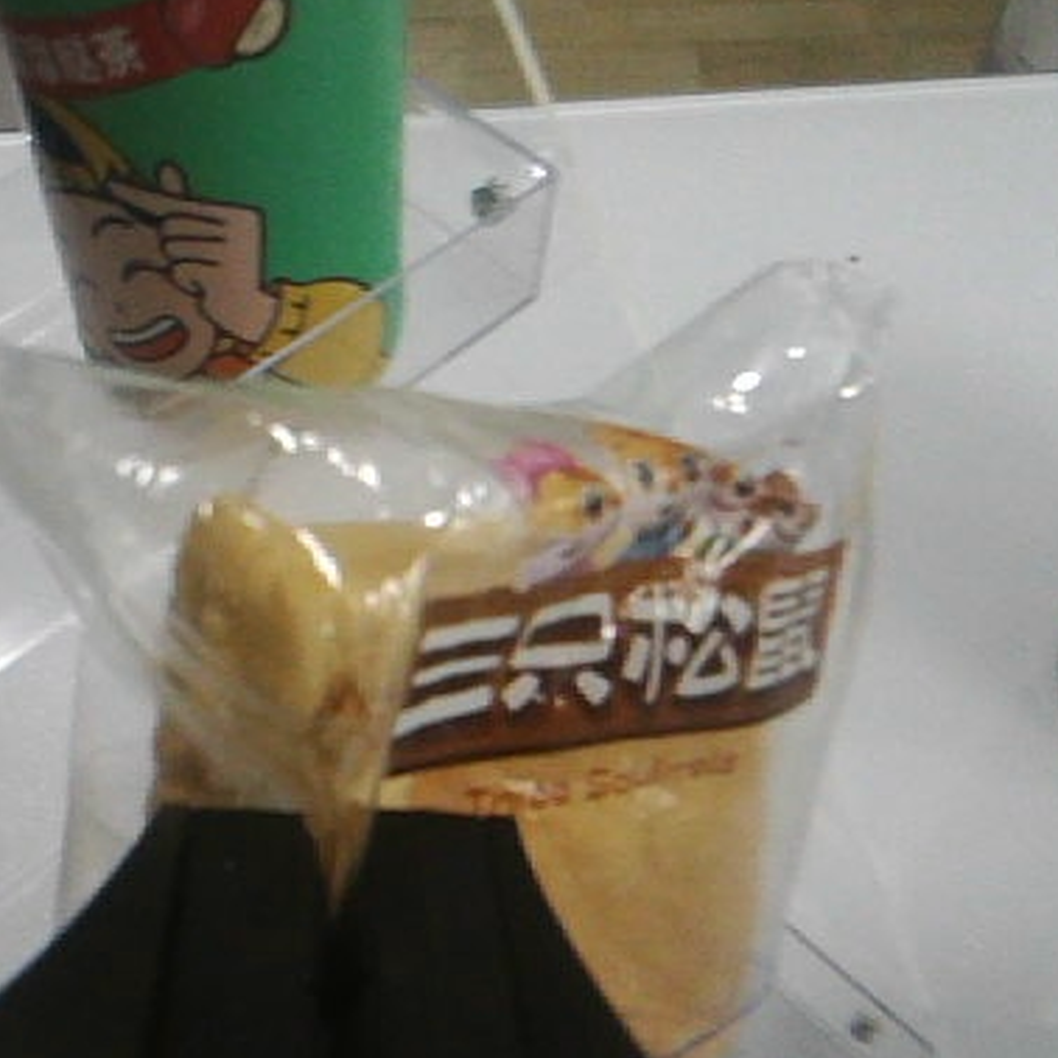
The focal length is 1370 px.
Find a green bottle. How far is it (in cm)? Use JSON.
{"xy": [214, 127], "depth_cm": 20.3}
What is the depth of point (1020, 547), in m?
0.479
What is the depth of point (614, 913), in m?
0.164
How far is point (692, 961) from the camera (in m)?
0.172
